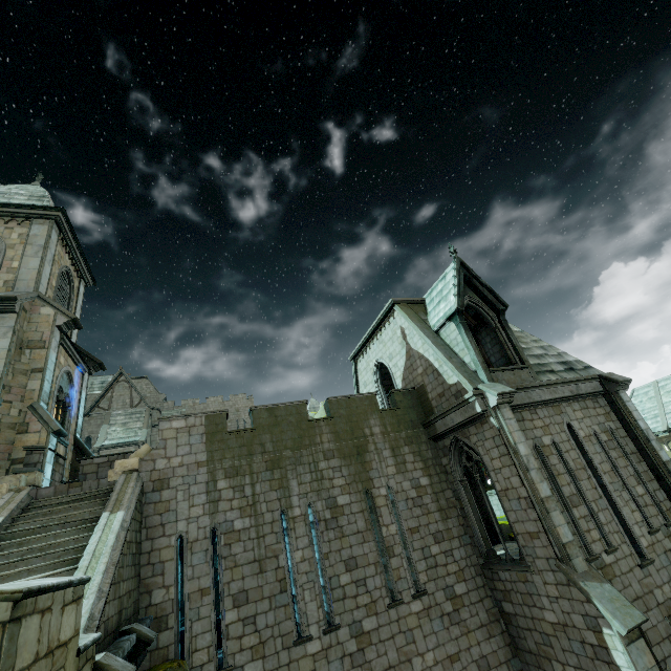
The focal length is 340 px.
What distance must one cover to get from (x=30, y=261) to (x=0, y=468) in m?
8.98

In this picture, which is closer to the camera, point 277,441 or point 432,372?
point 277,441

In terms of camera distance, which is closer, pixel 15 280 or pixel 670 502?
pixel 670 502

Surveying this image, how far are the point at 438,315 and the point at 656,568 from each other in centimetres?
1115

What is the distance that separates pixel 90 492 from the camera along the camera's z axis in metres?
10.1

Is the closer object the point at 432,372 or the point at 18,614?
the point at 18,614

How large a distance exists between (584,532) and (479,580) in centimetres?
409

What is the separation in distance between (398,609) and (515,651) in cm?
423

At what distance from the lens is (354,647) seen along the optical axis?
10.2 metres

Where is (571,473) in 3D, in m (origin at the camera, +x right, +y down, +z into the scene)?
(8.39, 4.89, 11.91)

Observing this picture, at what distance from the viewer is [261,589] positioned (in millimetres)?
10297

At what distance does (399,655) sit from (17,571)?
10510mm

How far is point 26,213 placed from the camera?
15844 millimetres

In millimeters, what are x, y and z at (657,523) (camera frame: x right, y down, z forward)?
(11396, 6652, 11859)

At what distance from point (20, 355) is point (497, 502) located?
33.2 metres

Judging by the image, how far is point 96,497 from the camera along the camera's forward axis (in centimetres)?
983

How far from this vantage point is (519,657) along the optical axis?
11.1 m

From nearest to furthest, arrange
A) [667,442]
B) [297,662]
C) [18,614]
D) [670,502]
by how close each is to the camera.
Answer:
[18,614]
[297,662]
[670,502]
[667,442]

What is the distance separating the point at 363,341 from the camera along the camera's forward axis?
20172 millimetres

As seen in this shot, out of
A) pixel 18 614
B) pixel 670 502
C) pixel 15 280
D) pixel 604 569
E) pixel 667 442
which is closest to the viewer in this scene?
pixel 18 614

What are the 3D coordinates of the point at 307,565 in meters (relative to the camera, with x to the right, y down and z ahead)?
(-0.91, 7.52, 10.97)

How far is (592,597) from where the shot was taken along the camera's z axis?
29.2ft

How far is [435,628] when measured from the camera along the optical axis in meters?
11.0
